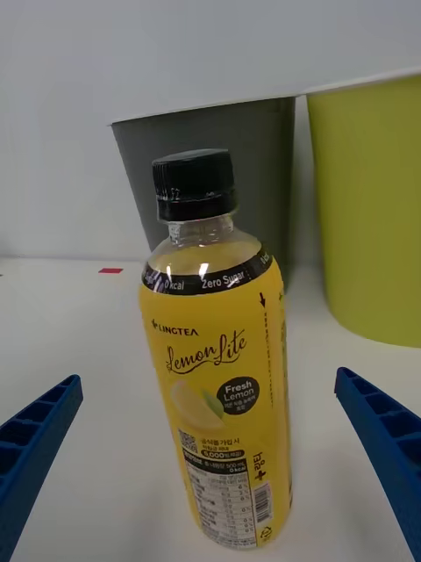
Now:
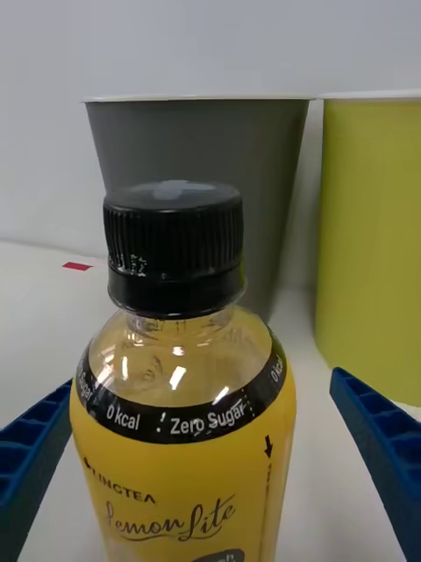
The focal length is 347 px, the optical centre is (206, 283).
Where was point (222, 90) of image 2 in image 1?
[223, 98]
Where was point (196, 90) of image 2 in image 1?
[201, 101]
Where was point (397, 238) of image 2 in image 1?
[379, 199]
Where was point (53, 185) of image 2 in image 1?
[84, 201]
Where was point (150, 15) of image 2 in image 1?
[155, 44]
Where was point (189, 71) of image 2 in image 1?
[193, 86]
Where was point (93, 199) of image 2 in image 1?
[119, 209]
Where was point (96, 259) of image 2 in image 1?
[127, 262]
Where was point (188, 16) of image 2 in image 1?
[187, 41]
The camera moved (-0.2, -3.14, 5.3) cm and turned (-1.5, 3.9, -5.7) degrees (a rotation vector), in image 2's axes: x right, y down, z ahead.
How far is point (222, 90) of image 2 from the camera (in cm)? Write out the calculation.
Match in image 1: (223, 98)
Lens distortion: small
With the camera's turn undone = (223, 98) rotated by (1.5, -3.9, 5.7) degrees = (218, 88)
Parallax in x = 218 − 222 = -4 px, too small to triangulate
Estimated depth ≈ 38.6 cm
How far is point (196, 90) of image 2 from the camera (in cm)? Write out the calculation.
Match in image 1: (201, 101)
Lens distortion: small
With the camera's turn undone = (201, 101) rotated by (1.5, -3.9, 5.7) degrees = (196, 88)
Parallax in y = 88 − 90 = -2 px, too small to triangulate
Estimated depth ≈ 39.4 cm
